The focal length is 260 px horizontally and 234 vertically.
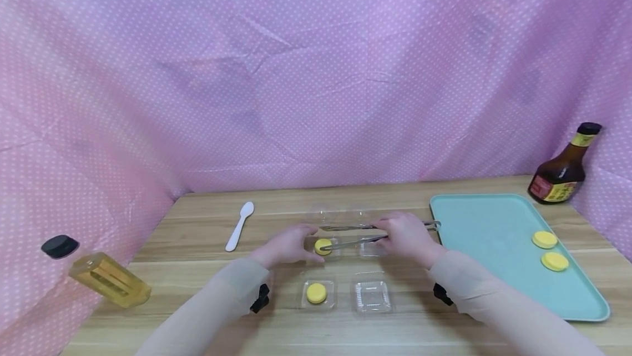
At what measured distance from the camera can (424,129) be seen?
592 mm

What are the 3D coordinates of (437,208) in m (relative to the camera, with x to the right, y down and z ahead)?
(0.284, 0.079, 0.583)

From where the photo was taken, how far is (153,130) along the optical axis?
63.1 cm

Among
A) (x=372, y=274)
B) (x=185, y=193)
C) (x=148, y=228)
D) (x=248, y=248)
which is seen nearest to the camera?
(x=372, y=274)

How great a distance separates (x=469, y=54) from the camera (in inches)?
19.18

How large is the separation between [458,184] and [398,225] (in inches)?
14.44

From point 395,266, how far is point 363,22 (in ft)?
1.692

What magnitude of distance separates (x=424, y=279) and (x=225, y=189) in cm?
57.9

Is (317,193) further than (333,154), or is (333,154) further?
(317,193)

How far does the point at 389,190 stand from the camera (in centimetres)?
69.1

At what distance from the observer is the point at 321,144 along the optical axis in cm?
62.4

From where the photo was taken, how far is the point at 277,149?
66.8cm

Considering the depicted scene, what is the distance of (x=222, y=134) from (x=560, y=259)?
2.503ft

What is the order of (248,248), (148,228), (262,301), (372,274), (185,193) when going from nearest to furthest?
(262,301) < (372,274) < (248,248) < (148,228) < (185,193)

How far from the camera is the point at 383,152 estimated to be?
62.1cm

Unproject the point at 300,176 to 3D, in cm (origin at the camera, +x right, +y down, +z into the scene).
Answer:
(-4.1, -0.5, 69.4)

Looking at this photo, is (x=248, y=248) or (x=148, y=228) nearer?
(x=248, y=248)

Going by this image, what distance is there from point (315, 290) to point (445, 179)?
471 millimetres

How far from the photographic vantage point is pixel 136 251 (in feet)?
2.050

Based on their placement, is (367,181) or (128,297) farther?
(367,181)

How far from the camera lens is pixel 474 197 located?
0.590 meters

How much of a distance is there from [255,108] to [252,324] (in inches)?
19.32

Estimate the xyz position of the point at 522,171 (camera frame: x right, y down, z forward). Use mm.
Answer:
(540, -20, 638)
